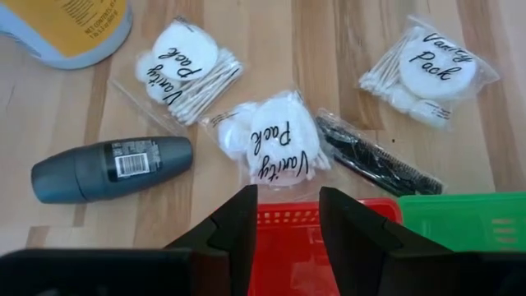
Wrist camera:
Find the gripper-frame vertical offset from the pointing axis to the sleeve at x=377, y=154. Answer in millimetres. Down by 32 millimetres.
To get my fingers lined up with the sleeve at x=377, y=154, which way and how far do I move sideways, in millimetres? Right by 91 millimetres.
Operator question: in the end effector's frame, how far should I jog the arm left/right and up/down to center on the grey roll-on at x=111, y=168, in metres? Left by 0.125 metres, down by 0.027 metres.
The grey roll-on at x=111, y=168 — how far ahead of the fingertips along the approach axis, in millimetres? 85 millimetres.
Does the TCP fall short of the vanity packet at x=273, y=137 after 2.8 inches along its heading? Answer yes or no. Yes.
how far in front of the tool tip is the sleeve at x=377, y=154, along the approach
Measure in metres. 0.125 metres.
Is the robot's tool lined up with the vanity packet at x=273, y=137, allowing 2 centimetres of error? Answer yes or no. Yes.
